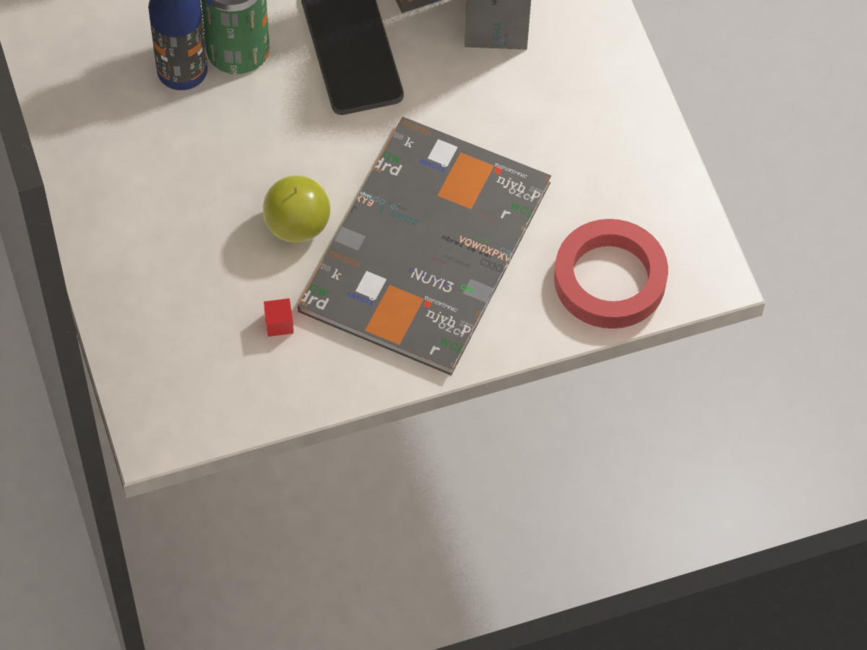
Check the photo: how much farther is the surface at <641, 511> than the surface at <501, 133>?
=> About 0.5 metres
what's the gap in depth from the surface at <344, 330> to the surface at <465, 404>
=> About 0.7 metres
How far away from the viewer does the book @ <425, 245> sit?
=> About 2.6 metres
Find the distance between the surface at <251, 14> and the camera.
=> About 2.6 metres
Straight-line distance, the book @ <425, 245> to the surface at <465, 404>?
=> About 0.6 metres
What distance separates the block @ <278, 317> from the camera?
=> About 2.6 metres
